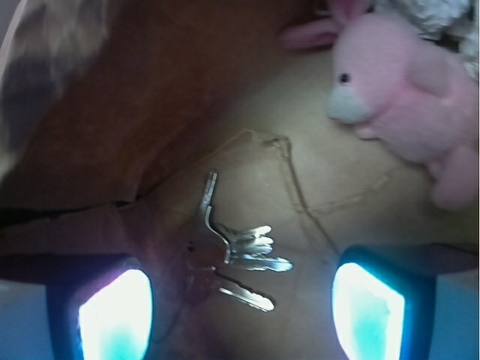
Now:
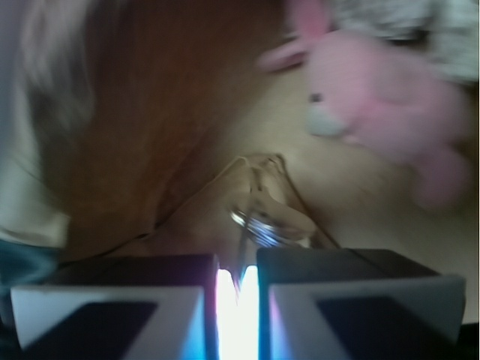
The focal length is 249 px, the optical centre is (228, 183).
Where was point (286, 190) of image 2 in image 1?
[286, 176]
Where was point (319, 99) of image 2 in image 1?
[347, 79]
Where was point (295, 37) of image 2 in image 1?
[327, 16]
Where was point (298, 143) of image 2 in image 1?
[307, 129]
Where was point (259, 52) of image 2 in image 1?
[286, 25]
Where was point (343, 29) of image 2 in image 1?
[378, 13]
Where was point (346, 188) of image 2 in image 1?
[350, 183]
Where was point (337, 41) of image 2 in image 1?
[376, 22]
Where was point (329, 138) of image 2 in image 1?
[341, 129]
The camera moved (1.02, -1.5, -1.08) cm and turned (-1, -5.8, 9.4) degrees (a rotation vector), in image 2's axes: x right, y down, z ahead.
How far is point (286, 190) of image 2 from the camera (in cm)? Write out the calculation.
Match in image 1: (286, 176)
Lens distortion: small
With the camera's turn undone = (286, 176) rotated by (1, 5.8, -9.4) degrees = (311, 160)
Disparity in y = 160 - 190 = -30 px
Pixels from centre = 160 - 183 = -23 px
Depth = (focal length * move down - pixels from centre * move ahead) / disparity = (249 * (-1.5) - (-23) * (-1.08)) / (-30) = (-373.5 - 24.84) / (-30) = -398.34 / (-30) = 13.3 cm
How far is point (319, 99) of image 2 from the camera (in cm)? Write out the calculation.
Match in image 1: (347, 79)
Lens distortion: small
With the camera's turn undone = (347, 79) rotated by (1, 5.8, -9.4) degrees = (360, 47)
Disparity in y = 47 - 99 = -52 px
Pixels from centre = 47 - 183 = -136 px
Depth = (focal length * move down - pixels from centre * move ahead) / disparity = (249 * (-1.5) - (-136) * (-1.08)) / (-52) = (-373.5 - 146.88) / (-52) = -520.38 / (-52) = 10.0 cm
